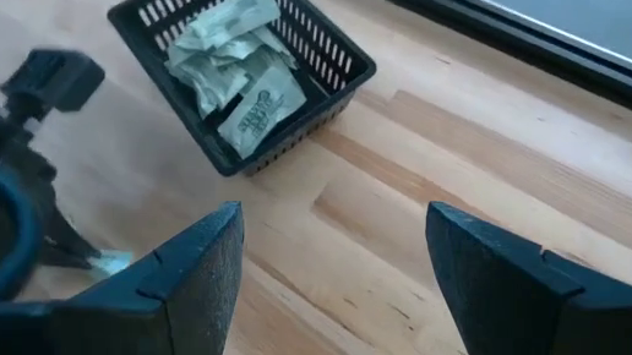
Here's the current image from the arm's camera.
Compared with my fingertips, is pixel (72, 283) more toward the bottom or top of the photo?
bottom
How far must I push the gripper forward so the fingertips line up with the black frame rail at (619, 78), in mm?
approx. 174 millimetres
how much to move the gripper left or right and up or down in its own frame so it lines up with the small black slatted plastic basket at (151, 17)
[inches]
left by 4.8 inches, up by 1.7 inches
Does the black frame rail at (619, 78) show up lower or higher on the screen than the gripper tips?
higher
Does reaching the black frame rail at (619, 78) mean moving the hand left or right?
right
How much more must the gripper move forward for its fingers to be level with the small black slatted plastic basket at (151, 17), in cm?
approx. 20.8 centimetres
